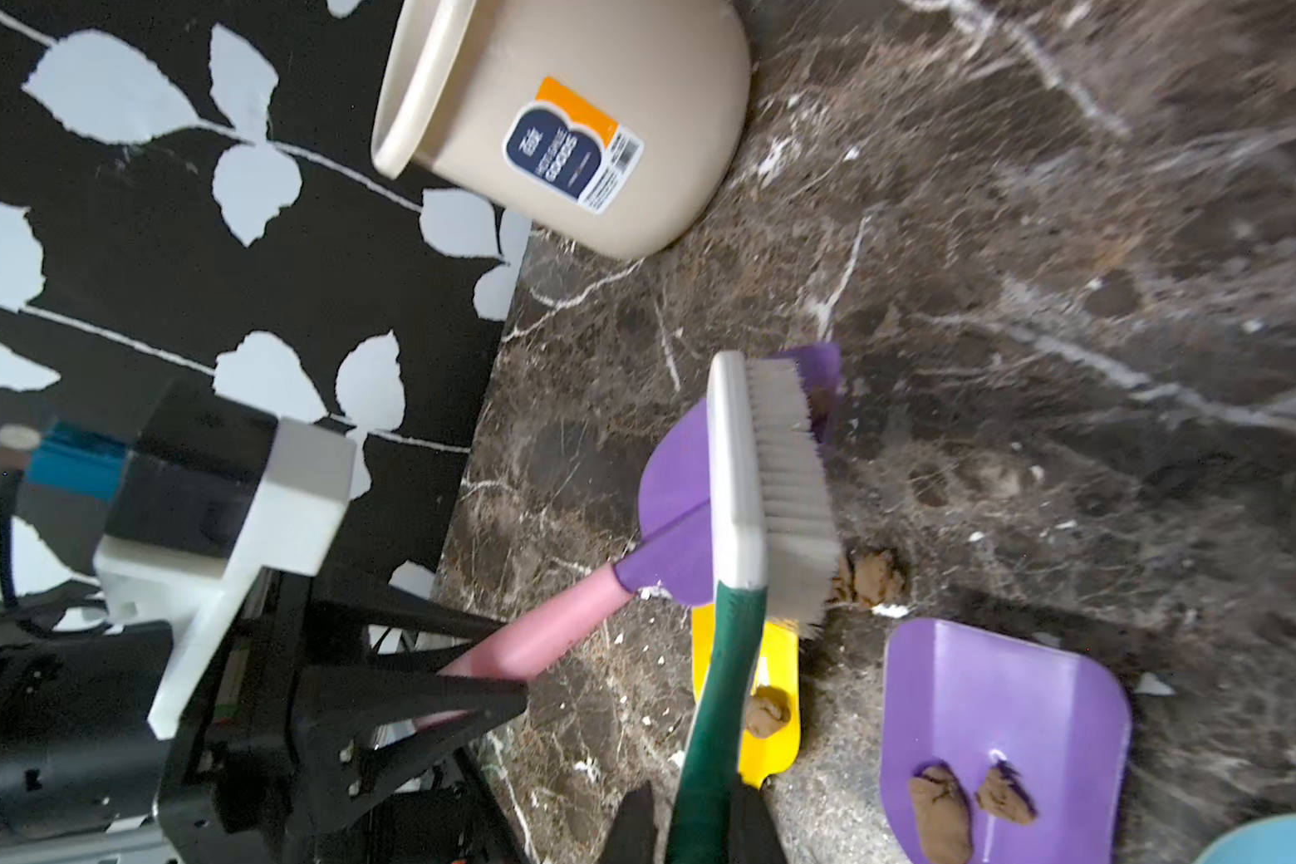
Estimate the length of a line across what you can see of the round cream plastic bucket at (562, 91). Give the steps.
Physical size ≈ 23.9 cm
Opposite edges: (375, 118), (743, 118)
Apparent size = 743 - 375 = 368 px
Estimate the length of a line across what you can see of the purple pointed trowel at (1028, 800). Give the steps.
Physical size ≈ 7.2 cm
Opposite edges: (881, 795), (1116, 804)
Apparent size = √((1116 - 881)² + (804 - 795)²) = 235 px
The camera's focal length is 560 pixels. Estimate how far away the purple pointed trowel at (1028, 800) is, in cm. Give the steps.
Distance = focal length · physical size / apparent size = 560 · 7.2 / 235 = 17.2 cm
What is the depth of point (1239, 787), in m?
0.146
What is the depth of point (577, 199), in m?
0.343
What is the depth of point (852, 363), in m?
0.268
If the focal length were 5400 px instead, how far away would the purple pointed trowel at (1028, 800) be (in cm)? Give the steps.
Distance = focal length · physical size / apparent size = 5400 · 7.2 / 235 = 165.4 cm
